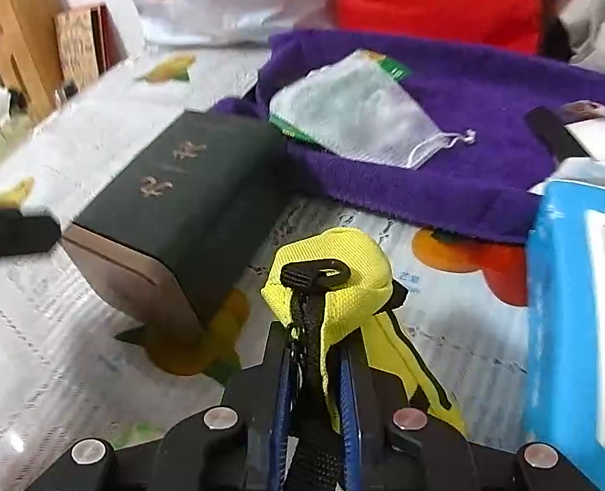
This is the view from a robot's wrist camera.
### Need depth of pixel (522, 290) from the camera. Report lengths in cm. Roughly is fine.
22

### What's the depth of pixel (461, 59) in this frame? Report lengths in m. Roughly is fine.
0.35

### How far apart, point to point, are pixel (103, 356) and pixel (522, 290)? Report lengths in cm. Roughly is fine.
24

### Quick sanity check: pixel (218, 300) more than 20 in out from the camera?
No.

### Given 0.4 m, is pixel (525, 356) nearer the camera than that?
Yes.

